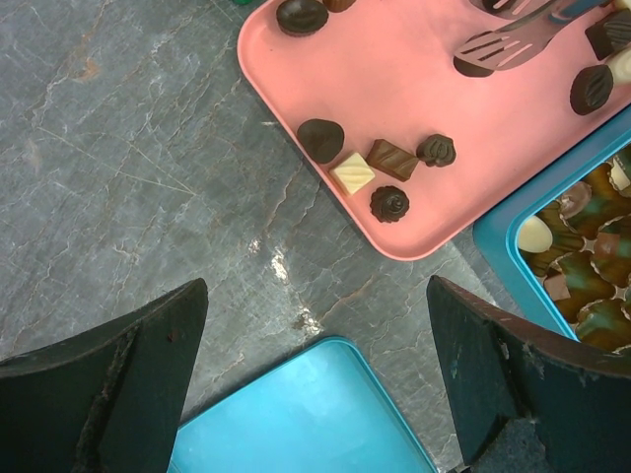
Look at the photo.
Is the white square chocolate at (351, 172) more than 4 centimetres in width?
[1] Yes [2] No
[2]
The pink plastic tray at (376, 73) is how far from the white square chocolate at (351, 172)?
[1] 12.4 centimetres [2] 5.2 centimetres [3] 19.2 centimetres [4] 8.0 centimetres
[4]
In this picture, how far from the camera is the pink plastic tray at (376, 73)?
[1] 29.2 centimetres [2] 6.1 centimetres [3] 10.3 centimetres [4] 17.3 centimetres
[1]
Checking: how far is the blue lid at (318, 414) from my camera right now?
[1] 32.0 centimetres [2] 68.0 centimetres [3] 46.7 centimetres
[1]
